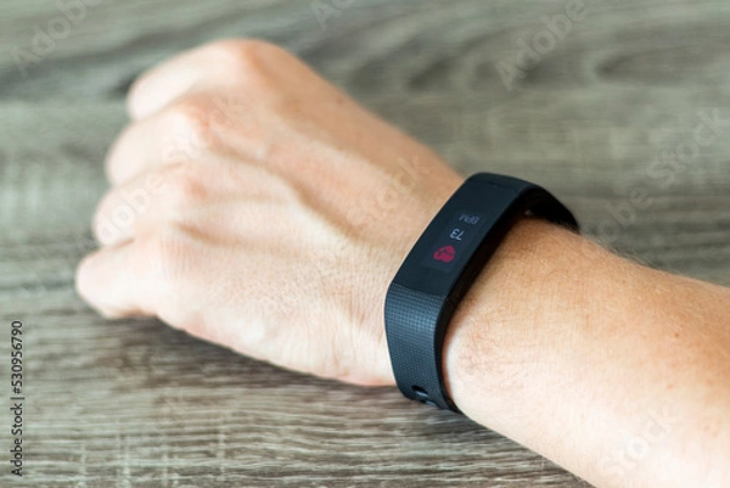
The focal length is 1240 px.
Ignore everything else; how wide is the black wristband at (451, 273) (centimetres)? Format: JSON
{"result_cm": 1.7}
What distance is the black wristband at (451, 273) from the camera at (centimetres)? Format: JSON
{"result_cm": 30.6}
